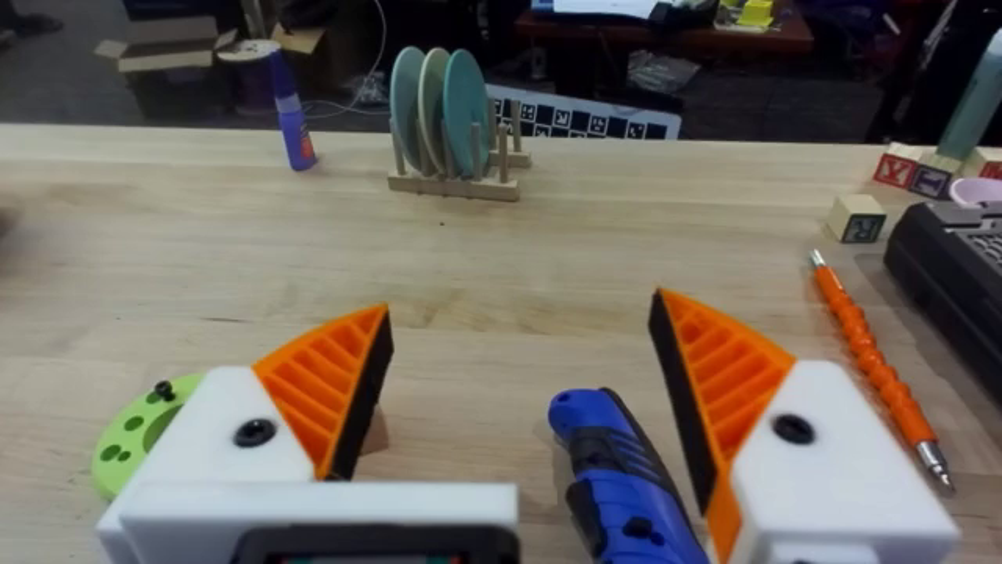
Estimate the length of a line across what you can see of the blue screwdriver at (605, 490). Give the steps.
Physical size ≈ 5.0 cm
Edges: (570, 507), (663, 465)
Size in pixels = √((663 - 570)² + (507 - 465)²) = 102 px
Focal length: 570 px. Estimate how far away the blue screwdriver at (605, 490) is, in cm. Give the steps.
Distance from the camera = focal length · physical size / size in pixels = 570 · 5.0 / 102 = 27.9 cm
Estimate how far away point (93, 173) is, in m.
0.598
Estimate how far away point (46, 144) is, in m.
0.653
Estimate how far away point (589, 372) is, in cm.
37.6
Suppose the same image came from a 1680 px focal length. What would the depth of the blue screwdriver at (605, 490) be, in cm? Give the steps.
Distance from the camera = focal length · physical size / size in pixels = 1680 · 5.0 / 102 = 82.4 cm
